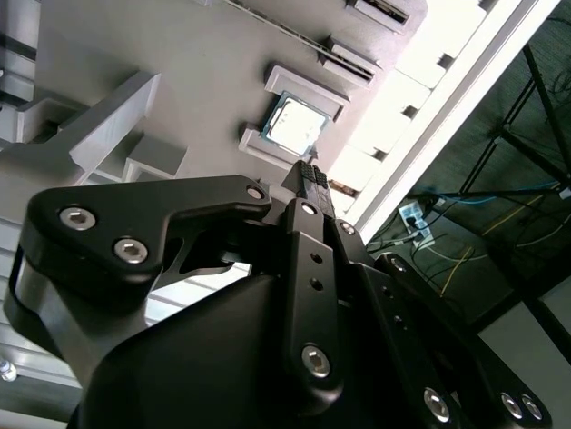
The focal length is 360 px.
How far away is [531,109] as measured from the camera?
3.708ft

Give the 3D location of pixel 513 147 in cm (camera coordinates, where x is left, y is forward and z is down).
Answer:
(-76.8, 120.0, -22.5)

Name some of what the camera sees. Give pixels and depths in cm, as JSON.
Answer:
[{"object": "cpu", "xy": [295, 124], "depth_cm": 25.1}]

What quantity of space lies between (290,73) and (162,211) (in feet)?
0.579

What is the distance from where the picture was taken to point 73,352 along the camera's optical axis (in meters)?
0.067

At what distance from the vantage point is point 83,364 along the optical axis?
64mm

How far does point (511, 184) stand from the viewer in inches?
50.17

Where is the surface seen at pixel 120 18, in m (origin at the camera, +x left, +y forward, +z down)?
(0.104, 0.223, -0.123)

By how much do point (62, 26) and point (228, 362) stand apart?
25.3cm

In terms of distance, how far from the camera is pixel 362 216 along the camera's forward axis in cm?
32.5

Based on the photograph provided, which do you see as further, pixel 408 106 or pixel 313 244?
pixel 408 106

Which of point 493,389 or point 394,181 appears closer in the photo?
point 493,389

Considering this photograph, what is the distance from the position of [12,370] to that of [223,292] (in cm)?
53.7

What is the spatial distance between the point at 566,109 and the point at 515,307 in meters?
0.871

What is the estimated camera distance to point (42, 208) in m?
0.070

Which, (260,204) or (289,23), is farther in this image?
(289,23)

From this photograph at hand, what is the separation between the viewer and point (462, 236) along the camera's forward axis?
1361 mm

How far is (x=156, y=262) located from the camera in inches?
2.87
